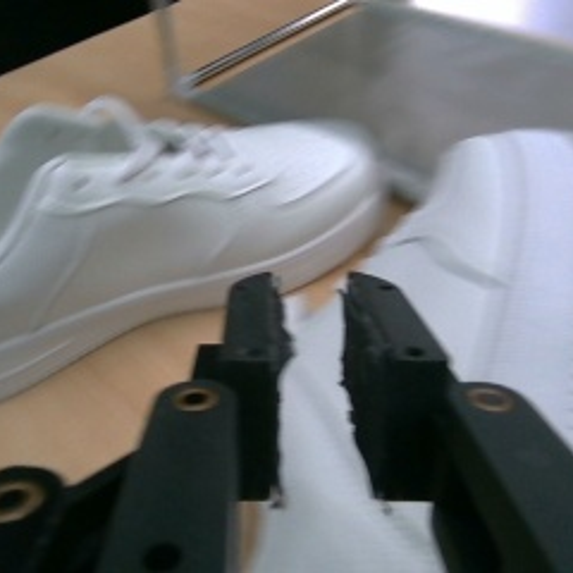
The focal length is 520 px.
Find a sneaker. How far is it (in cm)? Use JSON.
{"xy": [113, 213], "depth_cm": 21.7}
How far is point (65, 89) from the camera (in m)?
0.463
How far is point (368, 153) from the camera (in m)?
0.288
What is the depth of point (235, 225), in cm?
25.1
